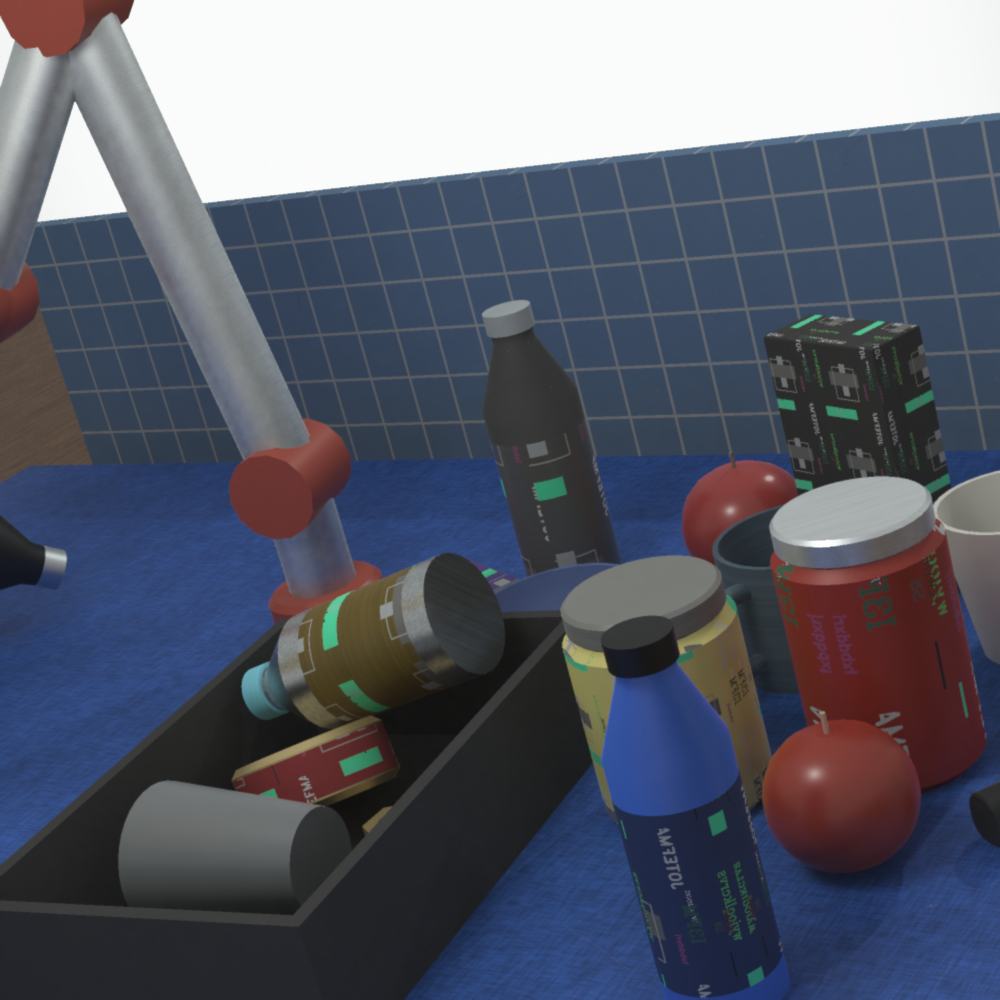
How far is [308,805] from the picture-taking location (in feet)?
3.480

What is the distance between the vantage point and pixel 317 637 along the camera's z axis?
1.156 metres

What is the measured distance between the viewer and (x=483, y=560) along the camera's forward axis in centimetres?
149.0

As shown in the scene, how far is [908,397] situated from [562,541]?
246mm

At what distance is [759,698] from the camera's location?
3.913 feet

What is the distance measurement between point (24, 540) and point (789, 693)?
0.645 meters

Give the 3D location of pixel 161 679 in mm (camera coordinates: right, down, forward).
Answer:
(-222, 118, 1437)

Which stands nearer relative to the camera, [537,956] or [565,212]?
[537,956]

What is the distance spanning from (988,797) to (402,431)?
92.3cm

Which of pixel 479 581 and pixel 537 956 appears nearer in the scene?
pixel 537 956

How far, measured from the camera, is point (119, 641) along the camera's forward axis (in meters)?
1.522

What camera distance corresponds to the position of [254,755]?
123.1 cm

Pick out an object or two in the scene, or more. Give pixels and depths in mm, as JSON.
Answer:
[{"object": "cup", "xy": [226, 850], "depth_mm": 1051}]

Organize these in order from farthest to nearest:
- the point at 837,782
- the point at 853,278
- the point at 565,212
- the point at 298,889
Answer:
the point at 565,212
the point at 853,278
the point at 298,889
the point at 837,782

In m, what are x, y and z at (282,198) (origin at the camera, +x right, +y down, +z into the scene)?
(-0.179, -0.249, 1.808)

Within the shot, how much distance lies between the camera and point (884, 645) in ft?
3.353

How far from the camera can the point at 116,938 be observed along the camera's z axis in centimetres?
99.0

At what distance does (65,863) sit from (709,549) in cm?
43.1
